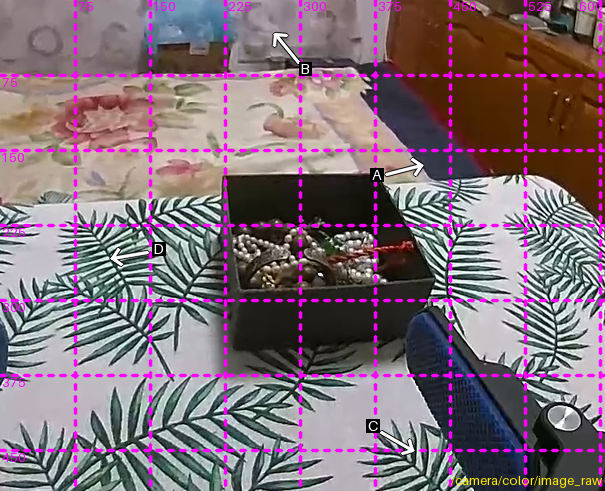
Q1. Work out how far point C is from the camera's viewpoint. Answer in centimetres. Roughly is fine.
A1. around 28 cm

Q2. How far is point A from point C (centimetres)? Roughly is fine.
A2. around 94 cm

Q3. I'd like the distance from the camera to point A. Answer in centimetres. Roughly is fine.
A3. around 115 cm

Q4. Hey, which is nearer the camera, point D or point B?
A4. point D

